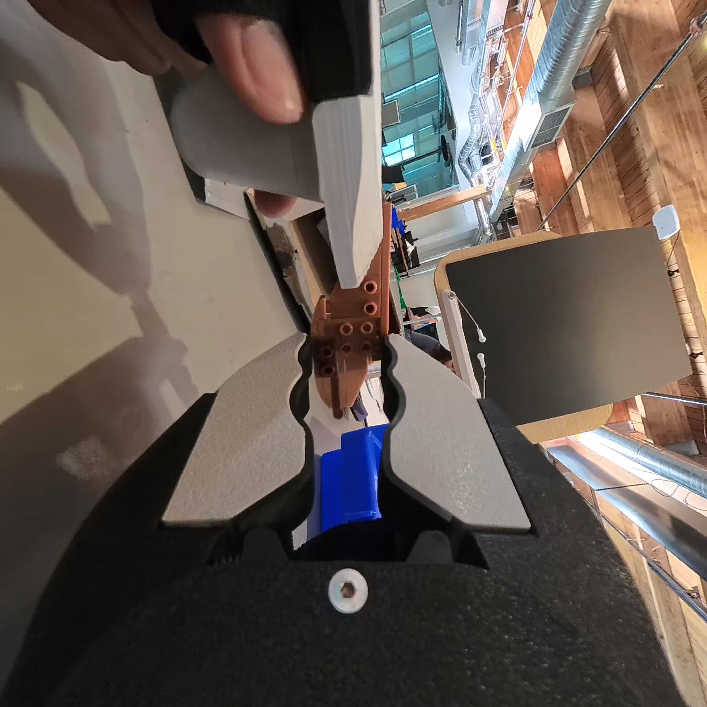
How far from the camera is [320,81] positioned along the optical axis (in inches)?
3.12

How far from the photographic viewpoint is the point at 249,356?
0.217m

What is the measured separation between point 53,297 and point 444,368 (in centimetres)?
13.2

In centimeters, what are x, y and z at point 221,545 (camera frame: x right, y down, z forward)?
(-2.4, 3.5, 6.0)

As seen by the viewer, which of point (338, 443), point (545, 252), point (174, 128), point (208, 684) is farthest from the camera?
point (545, 252)

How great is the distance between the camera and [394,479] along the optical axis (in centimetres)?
7.1

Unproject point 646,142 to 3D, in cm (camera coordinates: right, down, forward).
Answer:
(249.6, -180.0, 292.9)

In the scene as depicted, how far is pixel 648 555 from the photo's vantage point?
180.84 inches

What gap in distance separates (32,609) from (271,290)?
225mm

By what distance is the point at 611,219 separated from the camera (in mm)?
4019

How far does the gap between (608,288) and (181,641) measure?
72.6cm

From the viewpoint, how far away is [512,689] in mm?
41

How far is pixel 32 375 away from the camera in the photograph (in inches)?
3.87

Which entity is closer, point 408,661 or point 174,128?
point 408,661

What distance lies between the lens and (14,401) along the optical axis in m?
0.092

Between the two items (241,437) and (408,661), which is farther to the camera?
(241,437)

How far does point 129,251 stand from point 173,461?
0.115m

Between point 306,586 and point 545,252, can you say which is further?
point 545,252

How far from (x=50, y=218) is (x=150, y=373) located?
0.209 ft

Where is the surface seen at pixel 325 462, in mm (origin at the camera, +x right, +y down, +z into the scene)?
(-25, 94, 282)

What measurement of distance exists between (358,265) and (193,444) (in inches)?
2.88

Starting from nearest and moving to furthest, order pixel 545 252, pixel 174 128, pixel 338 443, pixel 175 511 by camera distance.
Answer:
pixel 175 511
pixel 174 128
pixel 338 443
pixel 545 252

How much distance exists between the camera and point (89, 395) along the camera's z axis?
0.113 meters
